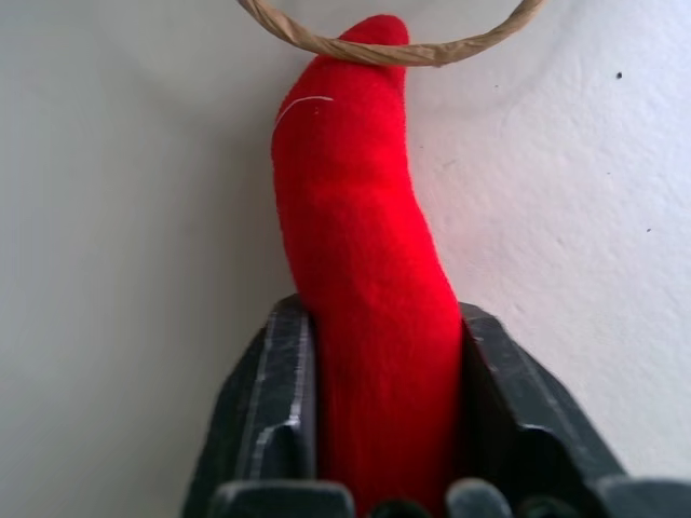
Input: Range to the red chili @ [373, 292]?
A: 13.6 centimetres B: 7.1 centimetres
Output: B
Input: Not the pixel distance, the real one: how far is pixel [295, 157] from the red chili @ [373, 292]?
A: 6.3 centimetres B: 3.3 centimetres
Output: B
Input: Pixel [593, 46] from pixel [487, 404], distance?
A: 9.7 centimetres B: 17.1 centimetres C: 29.9 centimetres D: 5.6 centimetres
Output: A
Input: which one is more distant pixel [593, 46] or pixel [295, 157]
A: pixel [295, 157] B: pixel [593, 46]
Output: B
Input: i need the depth for pixel [466, 369]
A: 7.2 centimetres B: 20.0 centimetres C: 12.0 centimetres D: 33.2 centimetres
Output: A
Input: What distance separates pixel [633, 125] from pixel [466, 369]?
A: 1.3 centimetres B: 2.4 centimetres C: 8.2 centimetres D: 4.5 centimetres
Output: C
Input: Does pixel [633, 125] appear closer to the camera than pixel [391, 178] in this picture?
A: No B: Yes
Output: A
Input: pixel [487, 404] vs pixel [530, 287], which is further away
A: pixel [530, 287] B: pixel [487, 404]
Output: A
